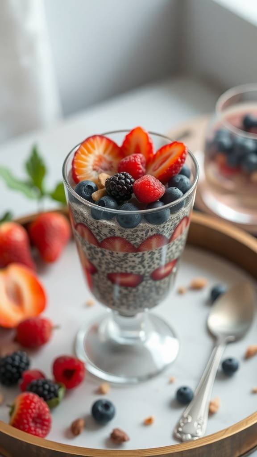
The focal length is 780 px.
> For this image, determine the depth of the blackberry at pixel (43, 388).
Estimated at 46.0 centimeters.
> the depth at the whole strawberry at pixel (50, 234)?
55.1 centimeters from the camera.
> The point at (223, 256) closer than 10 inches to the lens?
no
